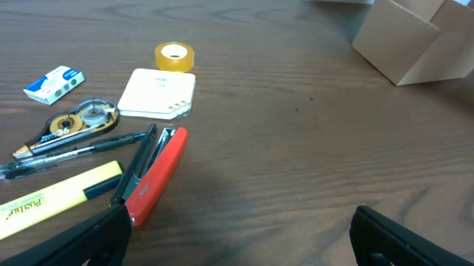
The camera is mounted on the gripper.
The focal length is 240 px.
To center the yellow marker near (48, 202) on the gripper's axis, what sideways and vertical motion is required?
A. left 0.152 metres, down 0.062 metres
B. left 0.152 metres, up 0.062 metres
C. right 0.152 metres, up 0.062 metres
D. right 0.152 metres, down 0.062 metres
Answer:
A
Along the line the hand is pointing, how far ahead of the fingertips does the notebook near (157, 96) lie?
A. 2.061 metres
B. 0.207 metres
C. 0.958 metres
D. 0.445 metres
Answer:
B
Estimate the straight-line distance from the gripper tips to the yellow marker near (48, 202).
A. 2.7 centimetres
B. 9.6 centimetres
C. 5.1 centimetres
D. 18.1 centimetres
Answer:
D
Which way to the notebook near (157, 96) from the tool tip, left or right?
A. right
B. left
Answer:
B
